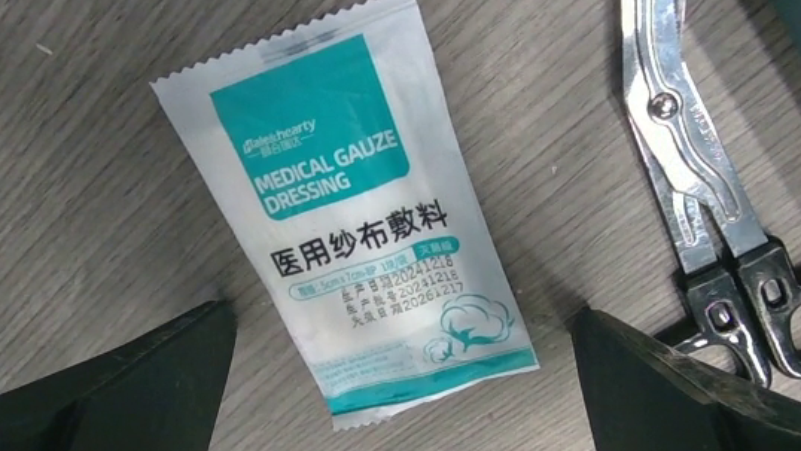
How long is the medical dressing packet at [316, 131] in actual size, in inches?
3.9 inches
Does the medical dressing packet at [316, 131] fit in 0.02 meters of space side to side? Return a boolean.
false
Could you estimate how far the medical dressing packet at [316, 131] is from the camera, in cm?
12.9 centimeters
